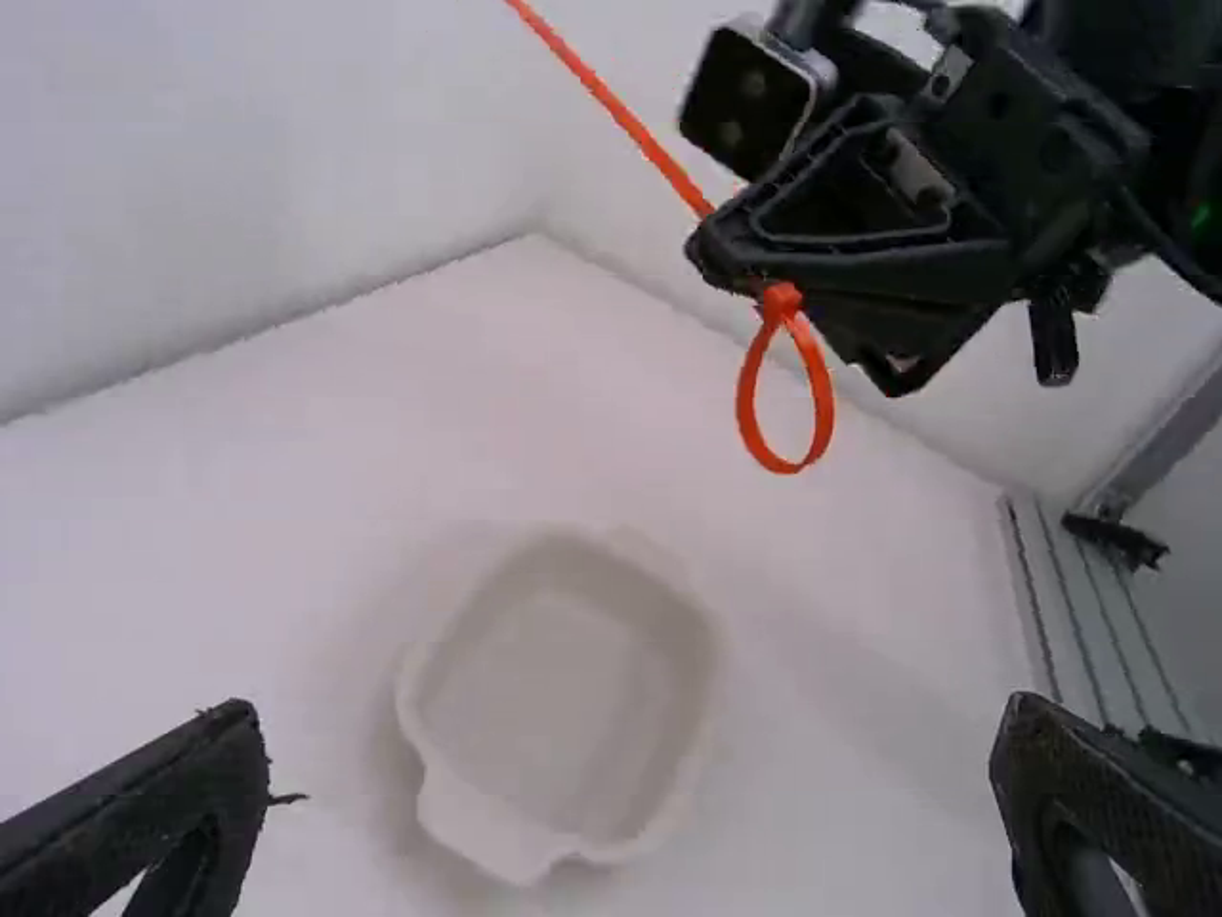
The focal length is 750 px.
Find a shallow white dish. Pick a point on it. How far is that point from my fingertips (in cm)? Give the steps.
Where the fingertips would meet: at (631, 736), depth ≈ 9.5 cm
Shallow white dish: at (554, 707), depth ≈ 40.0 cm
Ahead = object depth - fingertip depth = 40.0 - 9.5 = 30.5 cm
Right of the fingertips ≈ -4.0 cm
Down from the fingertips ≈ 9.5 cm
Distance = √(ahead² + right² + down²) = √(30.5² + (-4.0)² + 9.5²) = 32.2 cm
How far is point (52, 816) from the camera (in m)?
0.06
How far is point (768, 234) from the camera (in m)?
0.18
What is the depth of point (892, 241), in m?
0.19
